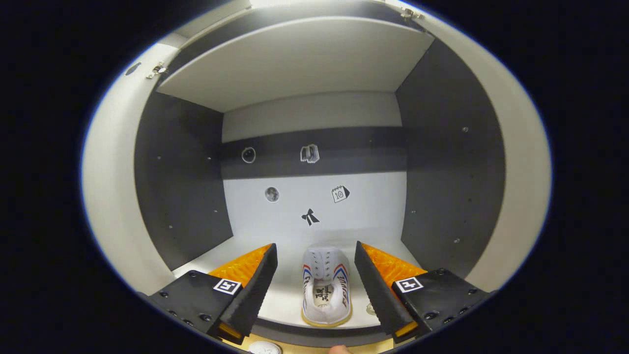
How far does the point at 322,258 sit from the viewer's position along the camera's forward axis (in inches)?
10.17

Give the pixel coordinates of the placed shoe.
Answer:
(325, 290)

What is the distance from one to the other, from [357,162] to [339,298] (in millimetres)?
296

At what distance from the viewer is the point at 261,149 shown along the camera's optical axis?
14.60 inches

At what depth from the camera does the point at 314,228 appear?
37.1cm

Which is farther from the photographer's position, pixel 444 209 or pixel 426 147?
pixel 426 147

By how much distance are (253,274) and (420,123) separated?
0.33 meters

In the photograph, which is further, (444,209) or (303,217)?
(303,217)

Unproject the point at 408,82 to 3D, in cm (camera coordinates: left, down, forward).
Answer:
(-18.4, -21.8, 20.9)

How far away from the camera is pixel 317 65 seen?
212 mm

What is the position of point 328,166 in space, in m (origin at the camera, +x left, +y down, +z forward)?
(-0.031, -0.036, 0.351)

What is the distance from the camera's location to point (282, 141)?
361 mm

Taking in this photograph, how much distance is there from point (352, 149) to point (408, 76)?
22.7cm

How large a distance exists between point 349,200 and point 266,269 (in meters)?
0.27

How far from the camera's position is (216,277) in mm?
66

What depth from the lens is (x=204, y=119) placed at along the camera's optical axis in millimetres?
305

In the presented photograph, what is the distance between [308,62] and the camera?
19.9 centimetres

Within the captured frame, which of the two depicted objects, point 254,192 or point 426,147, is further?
point 254,192
